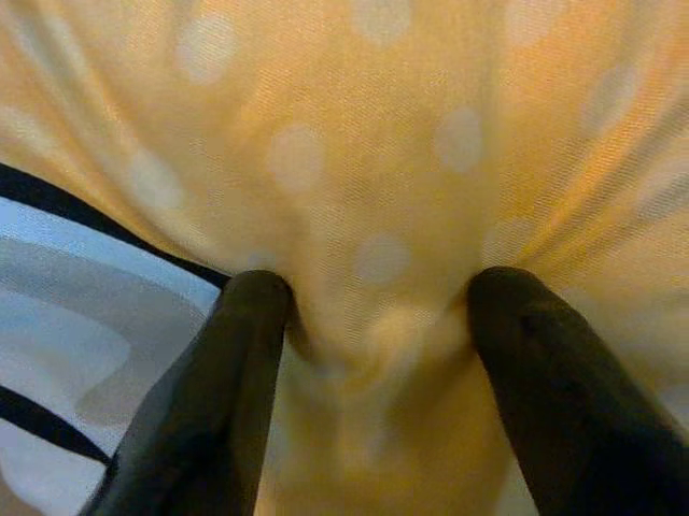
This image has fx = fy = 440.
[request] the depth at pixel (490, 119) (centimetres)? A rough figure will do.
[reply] roughly 8 cm
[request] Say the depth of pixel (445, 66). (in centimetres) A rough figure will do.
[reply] roughly 8 cm
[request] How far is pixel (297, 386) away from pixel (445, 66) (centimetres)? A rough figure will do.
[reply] roughly 7 cm
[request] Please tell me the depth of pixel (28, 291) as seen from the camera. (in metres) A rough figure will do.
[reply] roughly 0.10 m
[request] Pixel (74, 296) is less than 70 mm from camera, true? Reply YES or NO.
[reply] NO
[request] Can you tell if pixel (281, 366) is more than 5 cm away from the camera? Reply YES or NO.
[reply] YES
